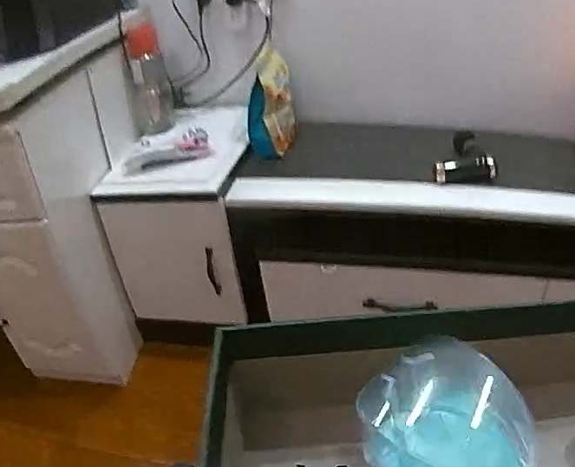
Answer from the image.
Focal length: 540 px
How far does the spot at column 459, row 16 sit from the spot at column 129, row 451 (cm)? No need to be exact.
117 centimeters
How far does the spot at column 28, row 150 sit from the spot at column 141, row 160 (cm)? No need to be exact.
29 centimeters
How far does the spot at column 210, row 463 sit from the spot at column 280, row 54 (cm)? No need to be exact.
117 centimeters
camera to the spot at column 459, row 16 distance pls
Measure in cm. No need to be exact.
108 centimeters
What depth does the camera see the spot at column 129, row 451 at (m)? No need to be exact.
1.05 meters
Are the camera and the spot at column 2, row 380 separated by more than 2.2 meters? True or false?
False
